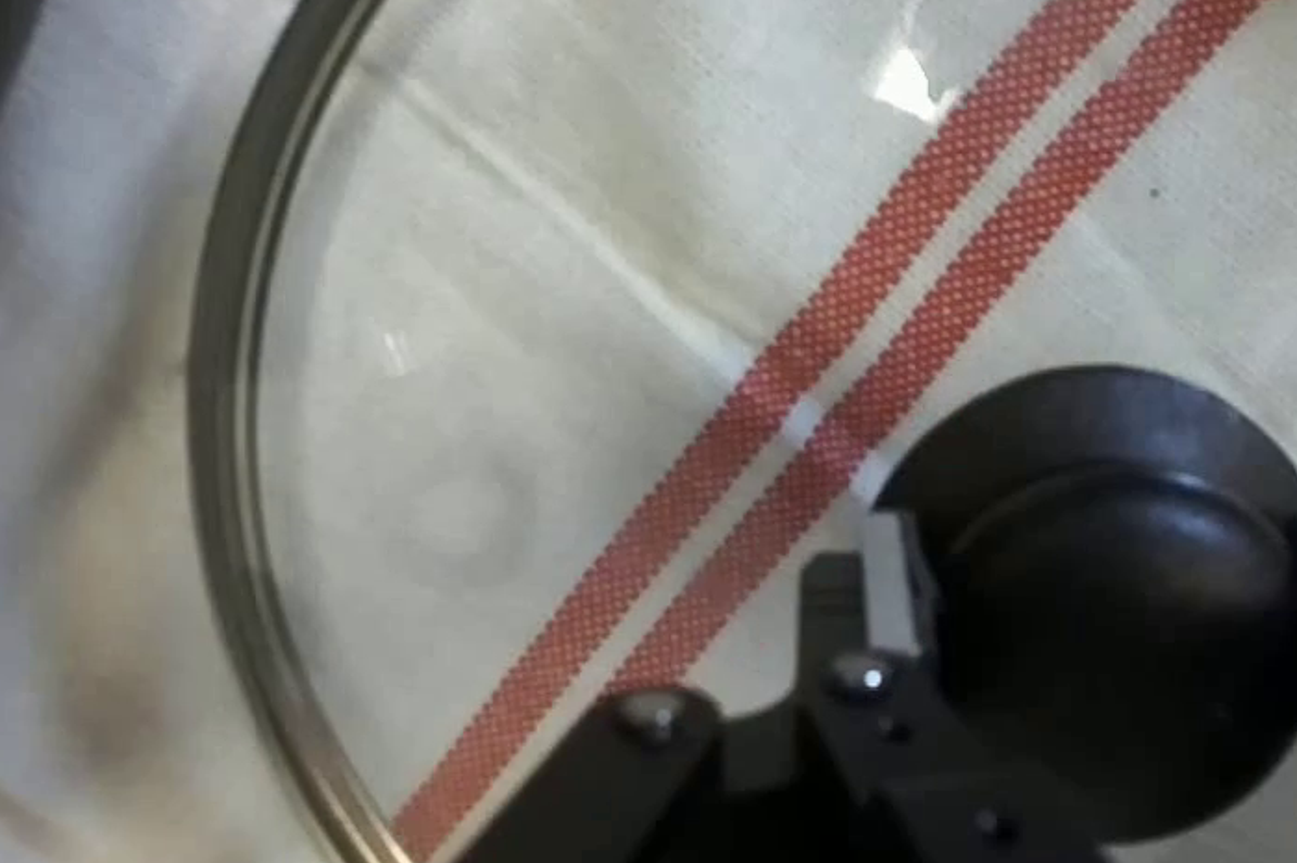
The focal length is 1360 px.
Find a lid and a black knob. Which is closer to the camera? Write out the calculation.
Lid: pixel (1145, 284), depth ≈ 21.4 cm
Black knob: pixel (1108, 654), depth ≈ 14.9 cm
Compare the depths: 14.9 < 21.4
Closer to the camera: black knob
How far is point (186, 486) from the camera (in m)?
0.229
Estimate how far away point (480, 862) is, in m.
0.101
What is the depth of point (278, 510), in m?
0.227
